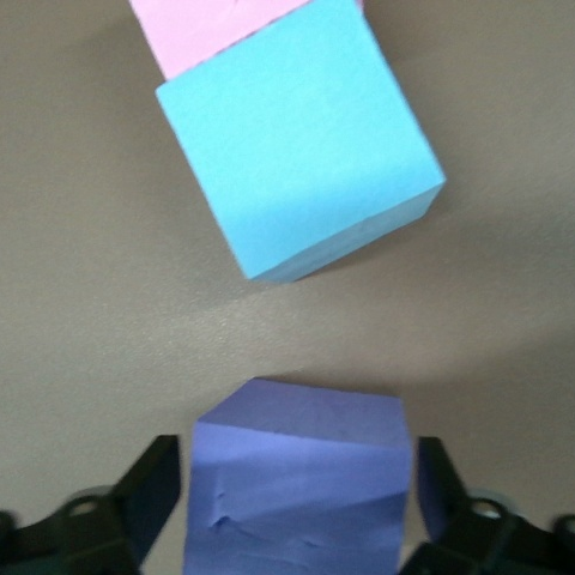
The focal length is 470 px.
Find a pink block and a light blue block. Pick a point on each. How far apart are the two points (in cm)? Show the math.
Pink block: pixel (222, 29), depth ≈ 12.8 cm
Light blue block: pixel (301, 149), depth ≈ 12.2 cm
Gap across the image ≈ 4.2 cm
Depth gap = 12.8 - 12.2 = 0.6 cm
Straight-line distance = √(gap across the image² + depth gap²) = √(4.2² + 0.6²) = 4.2 cm
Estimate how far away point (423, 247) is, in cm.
17.8
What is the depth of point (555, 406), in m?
0.173
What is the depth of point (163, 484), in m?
0.138
